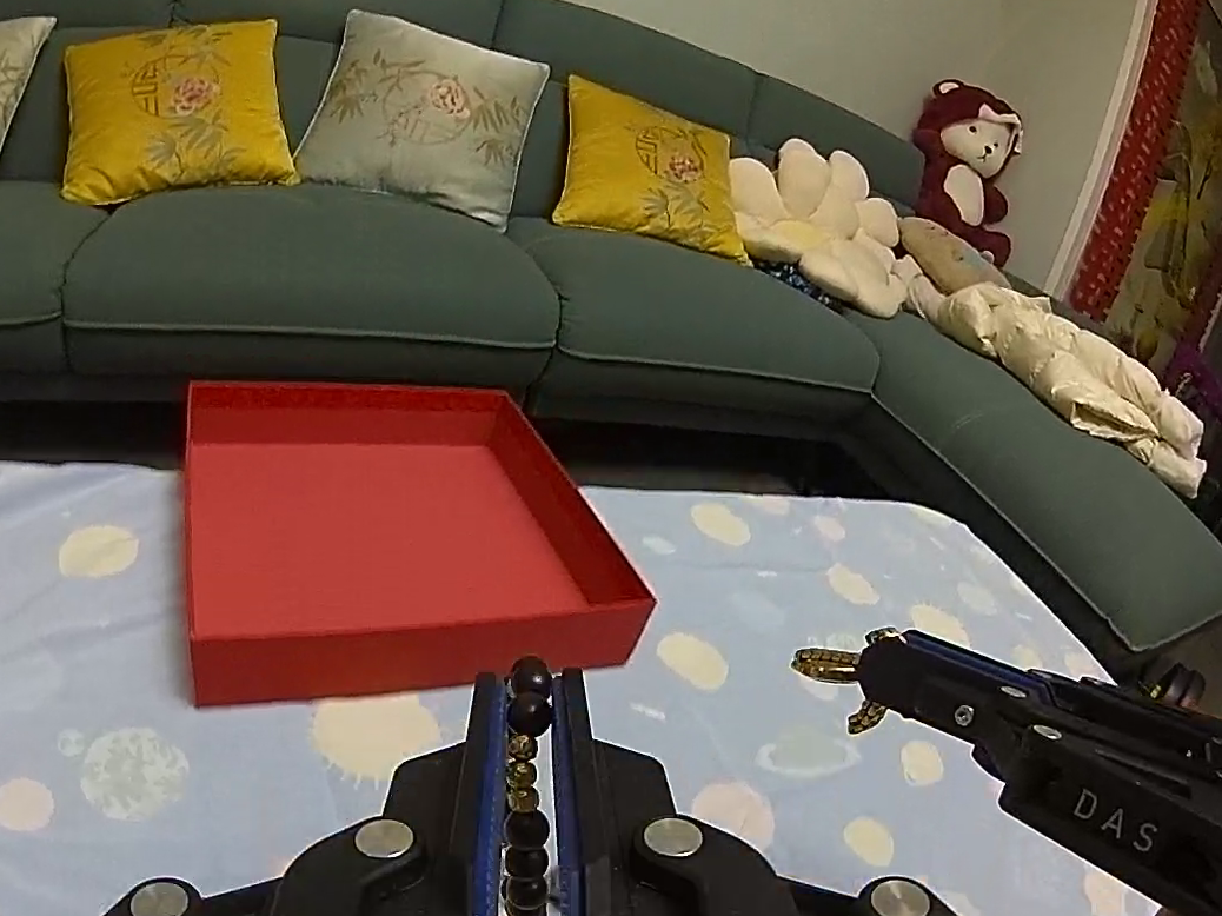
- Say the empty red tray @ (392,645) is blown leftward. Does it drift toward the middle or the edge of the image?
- The edge.
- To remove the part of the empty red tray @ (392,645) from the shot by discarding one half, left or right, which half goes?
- Left.
